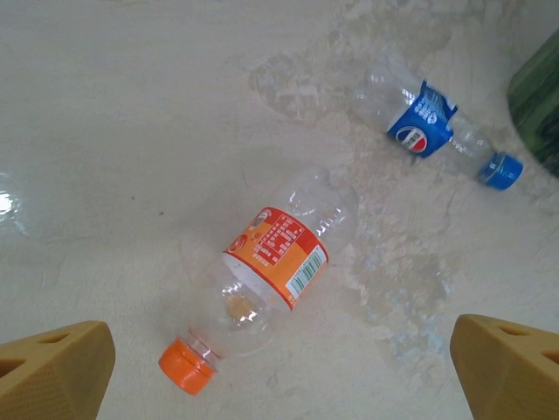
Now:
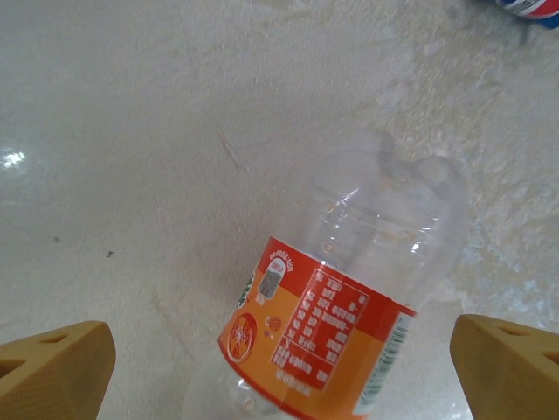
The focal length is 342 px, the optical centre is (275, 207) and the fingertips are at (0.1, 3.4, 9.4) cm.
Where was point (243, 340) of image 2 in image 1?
[238, 244]
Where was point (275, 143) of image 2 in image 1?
[271, 179]
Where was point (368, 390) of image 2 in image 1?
[295, 278]
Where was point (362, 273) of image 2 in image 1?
[303, 220]
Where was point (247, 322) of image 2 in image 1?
[242, 237]
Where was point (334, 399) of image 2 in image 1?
[278, 272]
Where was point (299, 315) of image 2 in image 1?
[270, 232]
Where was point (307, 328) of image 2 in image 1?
[273, 237]
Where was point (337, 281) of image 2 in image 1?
[291, 220]
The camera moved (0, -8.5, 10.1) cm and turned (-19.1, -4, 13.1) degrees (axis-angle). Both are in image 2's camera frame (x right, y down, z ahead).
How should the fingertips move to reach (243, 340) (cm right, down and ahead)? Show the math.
In image 1: (238, 244)
Lens distortion: small
Corrected for the turn = (238, 244) rotated by (19.1, 4, -13.1) degrees = (258, 134)
Disparity in y = 134 - 340 = -206 px
Pixels from centre = 134 - 207 = -73 px
Depth = (focal length * move down - pixels from centre * move ahead) / disparity = (342 * (-8.5) - (-73) * 10.1) / (-206) = (-2907 - (-737.3)) / (-206) = -2169.7 / (-206) = 10.5 cm
Right of the camera = (x - centre x) * depth / focal length = (243 - 275) * 10.5 / 342 = -1.0 cm
Down from the camera = (y - centre y) * depth / focal length = (340 - 207) * 10.5 / 342 = 4.1 cm
From the fingertips = (right, down, depth) - fingertips = (-1.0, 4.1, 10.5) - (0.1, 3.4, 9.4) = (-1.1, 0.7, 1.1) cm
Between the fingers? maybe
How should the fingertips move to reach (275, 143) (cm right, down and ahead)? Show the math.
In image 1: (271, 179)
Lens distortion: small
Corrected for the turn = (271, 179) rotated by (19.1, 4, -13.1) degrees = (275, 56)
Disparity in y = 56 - 143 = -87 px
Pixels from centre = 56 - 207 = -151 px
Depth = (focal length * move down - pixels from centre * move ahead) / disparity = (342 * (-8.5) - (-151) * 10.1) / (-87) = (-2907 - (-1525.1)) / (-87) = -1381.9 / (-87) = 15.9 cm
Right of the camera = (x - centre x) * depth / focal length = (275 - 275) * 15.9 / 342 = 0.0 cm
Down from the camera = (y - centre y) * depth / focal length = (143 - 207) * 15.9 / 342 = -3.0 cm
From the fingertips = (right, down, depth) - fingertips = (0.0, -3.0, 15.9) - (0.1, 3.4, 9.4) = (-0.1, -6.4, 6.5) cm
Between the fingers? no
